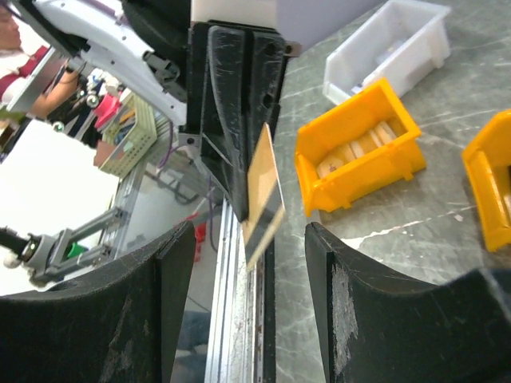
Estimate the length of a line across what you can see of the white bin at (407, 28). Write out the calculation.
Physical size ≈ 13.0 cm
Edge pixels: (363, 25), (416, 83)
Apparent size = √((416 - 363)² + (83 - 25)²) = 79 px
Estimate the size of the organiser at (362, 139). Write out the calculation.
Physical size ≈ 17.5 cm
Edge pixels: (300, 186), (412, 118)
Apparent size = √((412 - 300)² + (186 - 118)²) = 131 px
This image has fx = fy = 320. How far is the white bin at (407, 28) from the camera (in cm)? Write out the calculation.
Distance = focal length · physical size / apparent size = 320 · 13.0 / 79 = 52.7 cm
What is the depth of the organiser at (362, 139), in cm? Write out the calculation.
Distance = focal length · physical size / apparent size = 320 · 17.5 / 131 = 42.7 cm
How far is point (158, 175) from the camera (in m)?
0.912
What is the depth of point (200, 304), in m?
0.539
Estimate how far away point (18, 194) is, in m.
2.126
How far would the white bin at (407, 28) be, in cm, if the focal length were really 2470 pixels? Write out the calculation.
Distance = focal length · physical size / apparent size = 2470 · 13.0 / 79 = 406.5 cm
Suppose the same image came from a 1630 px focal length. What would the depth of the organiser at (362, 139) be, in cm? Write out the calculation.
Distance = focal length · physical size / apparent size = 1630 · 17.5 / 131 = 217.7 cm
